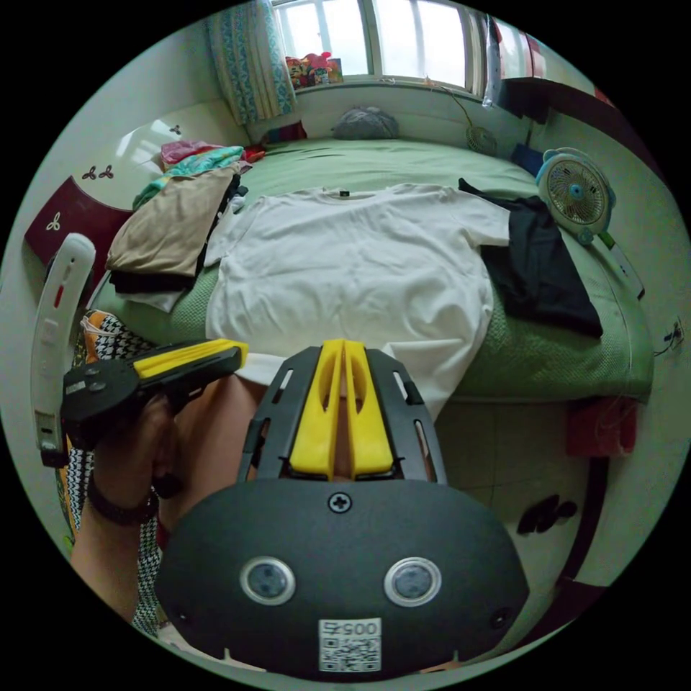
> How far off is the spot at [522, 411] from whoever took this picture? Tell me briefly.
Roughly 59.6 cm.
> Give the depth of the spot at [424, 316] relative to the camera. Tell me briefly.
Somewhere near 24.9 cm.
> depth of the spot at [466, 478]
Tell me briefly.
53.8 cm or so.
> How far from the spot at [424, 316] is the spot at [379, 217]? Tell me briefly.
Best guess: 23.8 cm.
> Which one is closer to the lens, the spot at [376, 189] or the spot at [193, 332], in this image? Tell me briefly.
That would be the spot at [193, 332].
